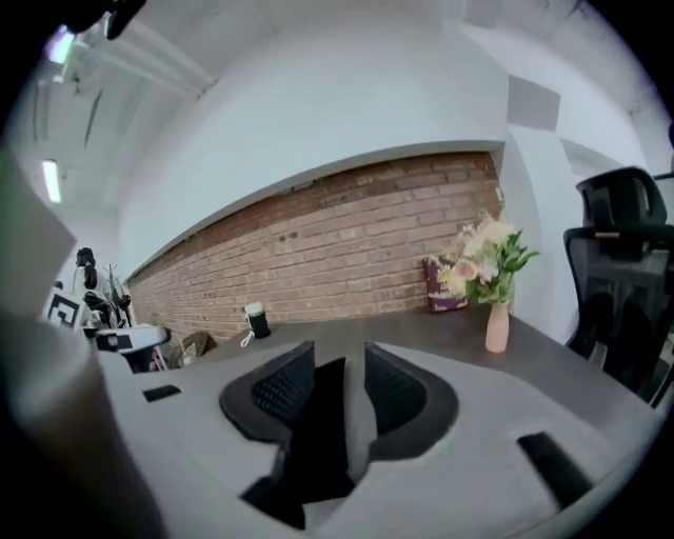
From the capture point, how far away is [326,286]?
761 mm

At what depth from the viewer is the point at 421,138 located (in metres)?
0.479

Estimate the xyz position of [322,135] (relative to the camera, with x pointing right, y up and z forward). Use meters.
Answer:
(-0.063, 0.550, 0.565)

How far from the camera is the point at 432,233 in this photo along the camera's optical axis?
630 mm

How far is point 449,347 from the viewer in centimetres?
35.6

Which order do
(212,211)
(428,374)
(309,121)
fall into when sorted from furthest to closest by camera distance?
(212,211), (309,121), (428,374)

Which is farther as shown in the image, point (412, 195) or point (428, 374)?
point (412, 195)

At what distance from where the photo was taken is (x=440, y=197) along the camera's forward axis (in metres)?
0.606

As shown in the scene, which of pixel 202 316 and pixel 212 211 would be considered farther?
pixel 202 316

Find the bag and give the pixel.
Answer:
(315, 443)

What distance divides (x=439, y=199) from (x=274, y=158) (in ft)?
2.537

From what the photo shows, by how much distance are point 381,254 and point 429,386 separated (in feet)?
2.185

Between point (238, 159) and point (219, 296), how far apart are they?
2.906 ft

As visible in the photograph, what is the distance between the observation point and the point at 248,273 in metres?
0.872

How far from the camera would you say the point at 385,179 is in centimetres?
65.7

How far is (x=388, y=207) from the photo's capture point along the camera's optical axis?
2.191ft

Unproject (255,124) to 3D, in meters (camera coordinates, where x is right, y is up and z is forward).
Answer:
(-0.445, 0.758, 0.636)

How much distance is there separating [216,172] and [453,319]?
54.34 inches
